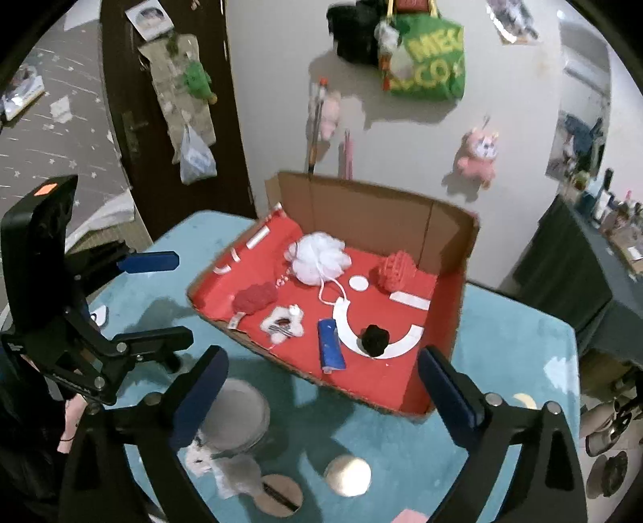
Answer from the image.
the blue roll seen at (330, 349) camera depth: 0.30m
range to the bow seen at (282, 325): 0.34m
farther target (the round ball seen at (348, 476), the red pouf seen at (397, 270)): the red pouf
est. distance the round ball seen at (348, 476) to the blue roll seen at (330, 349): 0.17m
lens-to-spot at pixel (510, 292) distance: 1.15m
closest to lens, the white bath pouf seen at (318, 262) or the black puff seen at (375, 340): the black puff
the red cloth seen at (255, 297) distance from viewpoint: 0.36m
